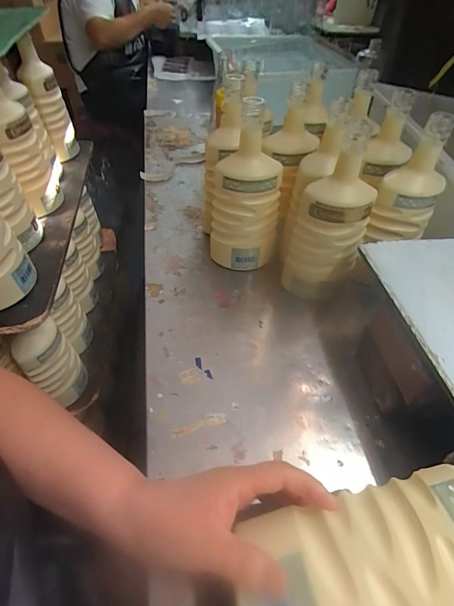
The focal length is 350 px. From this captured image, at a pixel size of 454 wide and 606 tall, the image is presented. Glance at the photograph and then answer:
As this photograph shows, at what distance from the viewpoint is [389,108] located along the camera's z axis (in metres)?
0.516

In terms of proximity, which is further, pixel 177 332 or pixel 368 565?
pixel 177 332

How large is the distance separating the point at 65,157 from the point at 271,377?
0.628m

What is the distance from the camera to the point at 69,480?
0.270 meters

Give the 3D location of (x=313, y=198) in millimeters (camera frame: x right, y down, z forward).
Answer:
(114, -137, 458)

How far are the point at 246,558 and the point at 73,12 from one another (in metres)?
1.436

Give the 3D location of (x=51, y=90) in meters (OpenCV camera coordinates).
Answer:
(-0.325, -0.394, 0.646)

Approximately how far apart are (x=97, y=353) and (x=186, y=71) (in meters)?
0.916

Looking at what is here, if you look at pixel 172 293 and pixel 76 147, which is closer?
pixel 172 293

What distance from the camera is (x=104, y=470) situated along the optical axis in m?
0.276

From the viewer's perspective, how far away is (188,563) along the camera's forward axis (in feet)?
0.745

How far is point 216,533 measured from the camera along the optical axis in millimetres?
232

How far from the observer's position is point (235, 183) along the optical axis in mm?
490

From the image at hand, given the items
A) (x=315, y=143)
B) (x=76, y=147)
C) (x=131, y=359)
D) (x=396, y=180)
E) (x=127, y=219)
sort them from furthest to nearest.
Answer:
(x=127, y=219), (x=131, y=359), (x=76, y=147), (x=315, y=143), (x=396, y=180)

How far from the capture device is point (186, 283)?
576 mm

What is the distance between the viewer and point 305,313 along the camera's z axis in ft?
1.798

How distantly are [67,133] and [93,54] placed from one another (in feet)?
1.687

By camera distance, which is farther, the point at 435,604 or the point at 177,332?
the point at 177,332

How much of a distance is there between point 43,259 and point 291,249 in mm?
394

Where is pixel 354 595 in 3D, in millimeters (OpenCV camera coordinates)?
(75, 172, 205)

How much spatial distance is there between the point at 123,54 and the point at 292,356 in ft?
3.770

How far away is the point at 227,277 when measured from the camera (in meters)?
0.595

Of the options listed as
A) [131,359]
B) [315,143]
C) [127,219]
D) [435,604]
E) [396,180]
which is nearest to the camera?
[435,604]
